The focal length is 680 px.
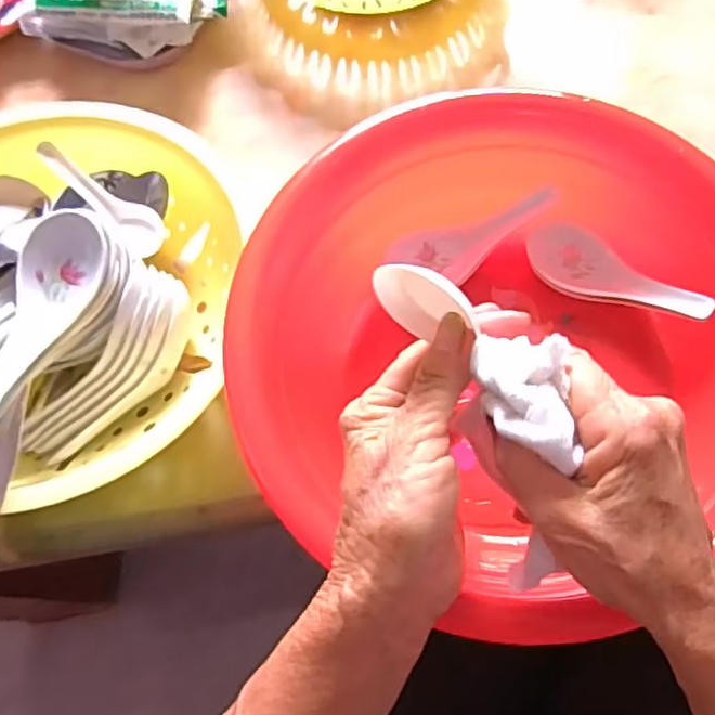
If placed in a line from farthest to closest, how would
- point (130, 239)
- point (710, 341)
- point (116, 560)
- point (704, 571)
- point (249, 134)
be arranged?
point (116, 560) → point (249, 134) → point (130, 239) → point (710, 341) → point (704, 571)

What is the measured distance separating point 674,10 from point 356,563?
545 millimetres

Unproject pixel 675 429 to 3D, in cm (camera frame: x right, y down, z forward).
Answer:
(12.1, 2.7, 24.3)

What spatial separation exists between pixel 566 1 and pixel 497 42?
0.068 m

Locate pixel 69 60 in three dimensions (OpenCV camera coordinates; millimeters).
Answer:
(-216, -231, 563)

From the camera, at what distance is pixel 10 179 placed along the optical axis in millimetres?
479

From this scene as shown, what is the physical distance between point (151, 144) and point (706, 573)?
41.7cm

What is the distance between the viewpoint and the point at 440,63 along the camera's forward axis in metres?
0.578

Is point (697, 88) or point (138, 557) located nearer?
point (697, 88)

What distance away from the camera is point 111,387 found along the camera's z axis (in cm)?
43.0

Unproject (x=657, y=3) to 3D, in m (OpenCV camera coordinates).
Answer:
(0.259, -0.305, 0.550)

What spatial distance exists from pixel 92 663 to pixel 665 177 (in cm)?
86.4

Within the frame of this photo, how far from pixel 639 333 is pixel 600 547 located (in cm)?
22.1

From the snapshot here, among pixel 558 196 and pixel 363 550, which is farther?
pixel 558 196

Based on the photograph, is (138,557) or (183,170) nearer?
(183,170)

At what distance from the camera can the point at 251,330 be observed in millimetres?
366

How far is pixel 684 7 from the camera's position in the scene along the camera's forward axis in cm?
54.0

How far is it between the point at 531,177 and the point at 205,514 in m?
0.288

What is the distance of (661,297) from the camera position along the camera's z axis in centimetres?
40.4

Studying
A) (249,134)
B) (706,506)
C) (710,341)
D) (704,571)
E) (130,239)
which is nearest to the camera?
(704,571)

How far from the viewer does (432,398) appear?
269 mm

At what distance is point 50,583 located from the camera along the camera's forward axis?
2.726ft

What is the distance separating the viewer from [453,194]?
43.4 cm
